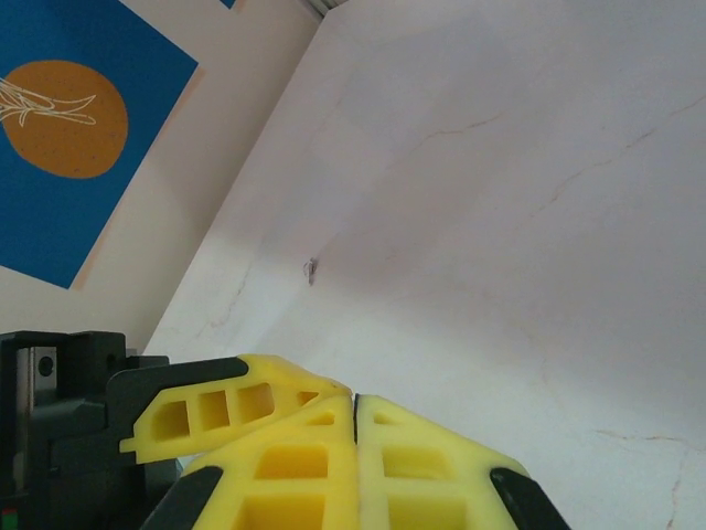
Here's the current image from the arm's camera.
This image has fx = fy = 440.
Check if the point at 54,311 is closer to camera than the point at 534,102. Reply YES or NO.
NO

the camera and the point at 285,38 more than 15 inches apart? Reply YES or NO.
YES

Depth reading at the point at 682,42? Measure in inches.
10.9 inches

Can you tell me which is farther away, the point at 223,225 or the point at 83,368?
the point at 223,225

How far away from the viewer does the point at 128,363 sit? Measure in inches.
6.4 inches

